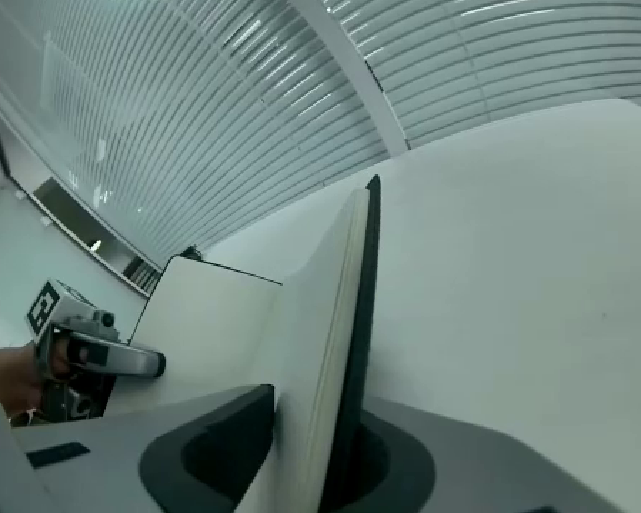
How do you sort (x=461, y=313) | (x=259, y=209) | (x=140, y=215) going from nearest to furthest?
(x=461, y=313)
(x=259, y=209)
(x=140, y=215)

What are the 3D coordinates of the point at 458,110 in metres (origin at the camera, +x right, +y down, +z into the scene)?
(0.238, -0.246, 0.307)

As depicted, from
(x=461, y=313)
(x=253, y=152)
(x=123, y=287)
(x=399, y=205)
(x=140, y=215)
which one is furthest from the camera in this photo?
(x=123, y=287)

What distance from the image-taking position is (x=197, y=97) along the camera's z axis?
1.203 ft

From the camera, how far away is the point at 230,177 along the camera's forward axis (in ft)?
1.594

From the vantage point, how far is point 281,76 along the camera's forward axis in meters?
0.326

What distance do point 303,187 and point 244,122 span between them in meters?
0.187

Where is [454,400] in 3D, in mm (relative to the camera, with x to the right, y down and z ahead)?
(84, 83, 105)

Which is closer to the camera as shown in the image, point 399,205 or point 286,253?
point 399,205

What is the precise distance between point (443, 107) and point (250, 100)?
34.7 cm

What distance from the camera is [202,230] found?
62.1 cm

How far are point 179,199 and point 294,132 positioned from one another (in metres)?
0.415

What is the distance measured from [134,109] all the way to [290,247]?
0.573 metres

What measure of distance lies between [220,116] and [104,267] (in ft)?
6.709

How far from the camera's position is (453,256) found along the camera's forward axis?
0.578 ft

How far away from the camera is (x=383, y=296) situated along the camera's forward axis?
189mm

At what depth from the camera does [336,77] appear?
0.312m

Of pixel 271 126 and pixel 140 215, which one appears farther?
pixel 140 215

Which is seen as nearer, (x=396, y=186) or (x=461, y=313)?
(x=461, y=313)

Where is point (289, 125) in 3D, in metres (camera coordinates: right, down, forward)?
(-0.054, -0.255, 0.384)

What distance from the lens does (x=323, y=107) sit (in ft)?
1.156

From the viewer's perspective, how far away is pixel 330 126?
37.3 cm

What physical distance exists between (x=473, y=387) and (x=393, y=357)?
5.7cm
